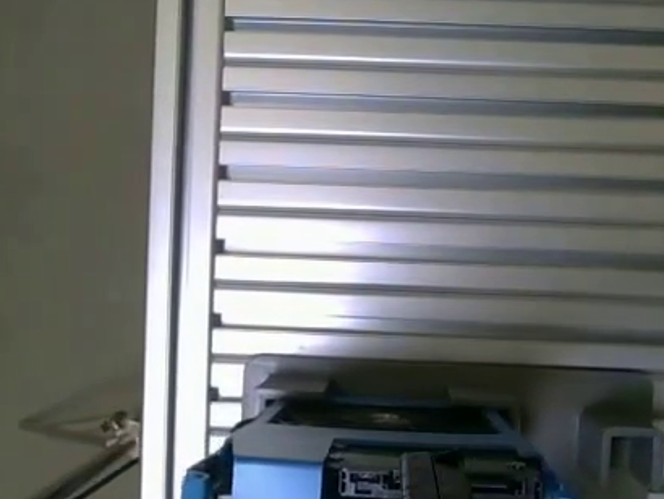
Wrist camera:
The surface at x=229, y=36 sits 0.361 metres from the camera.
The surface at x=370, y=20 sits 0.354 metres from the camera.
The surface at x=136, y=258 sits 1.178 metres from the camera.
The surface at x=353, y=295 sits 0.346 metres from the camera.
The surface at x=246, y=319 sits 0.352 metres from the camera.
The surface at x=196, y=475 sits 0.185 metres from the camera.
